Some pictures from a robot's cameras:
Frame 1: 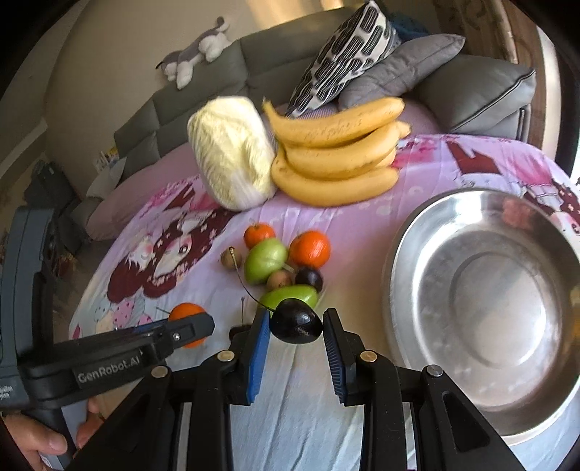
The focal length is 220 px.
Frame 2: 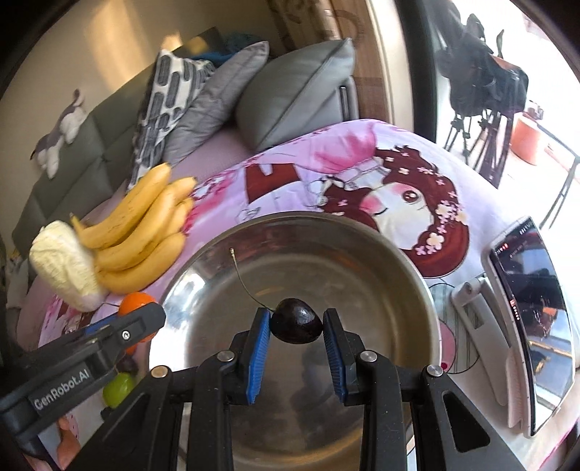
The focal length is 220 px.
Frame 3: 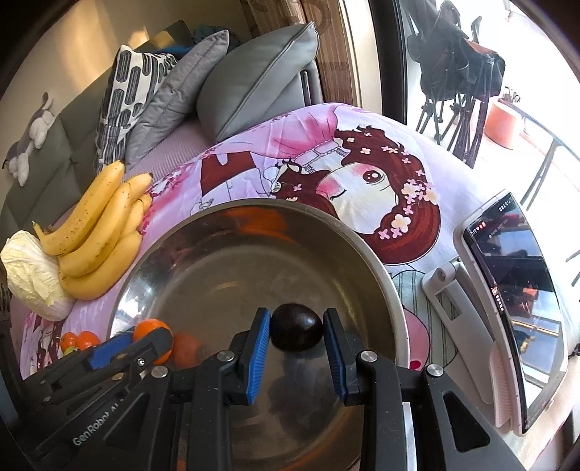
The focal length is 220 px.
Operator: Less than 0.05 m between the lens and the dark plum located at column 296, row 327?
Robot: No
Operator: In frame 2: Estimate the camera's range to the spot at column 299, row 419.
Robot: Looks like 0.130 m.
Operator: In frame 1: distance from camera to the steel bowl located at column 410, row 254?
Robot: The steel bowl located at column 410, row 254 sits about 0.174 m away.
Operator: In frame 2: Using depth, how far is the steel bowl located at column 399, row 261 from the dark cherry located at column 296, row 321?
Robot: Somewhere around 0.088 m.
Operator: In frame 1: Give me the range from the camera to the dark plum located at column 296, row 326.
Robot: The dark plum located at column 296, row 326 sits about 0.112 m away.
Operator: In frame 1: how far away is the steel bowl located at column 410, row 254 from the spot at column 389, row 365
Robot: About 0.129 m.
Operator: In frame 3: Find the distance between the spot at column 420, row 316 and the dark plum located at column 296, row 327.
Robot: Around 0.088 m.
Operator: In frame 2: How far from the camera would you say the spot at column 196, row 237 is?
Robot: It's 0.291 m away.
